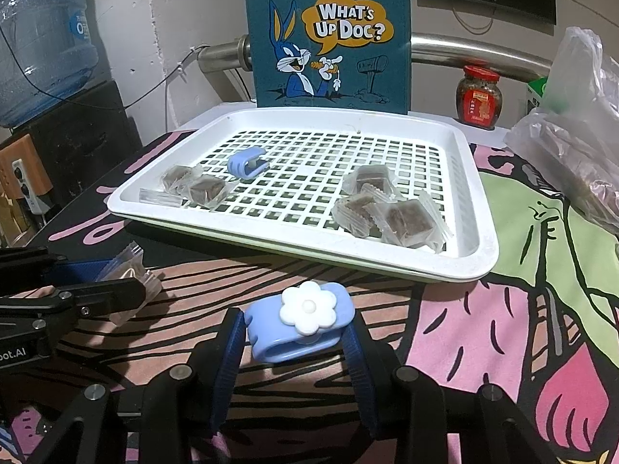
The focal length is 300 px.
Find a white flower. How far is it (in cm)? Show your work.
Position in the image: (309, 307)
Opposite edges: (281, 308), (333, 308)
Size in pixels = 333 - 281 = 52 px
Physical size ≈ 1.9 cm
Depth = focal length × physical size / size in pixels = 300 × 1.9 / 52 = 11.0 cm
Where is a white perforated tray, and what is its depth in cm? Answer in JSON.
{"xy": [282, 211], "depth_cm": 23.2}
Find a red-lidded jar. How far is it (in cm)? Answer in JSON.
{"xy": [477, 95], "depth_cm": 36.2}
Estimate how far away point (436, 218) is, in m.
0.176
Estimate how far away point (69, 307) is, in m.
0.111
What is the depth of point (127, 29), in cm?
40.4
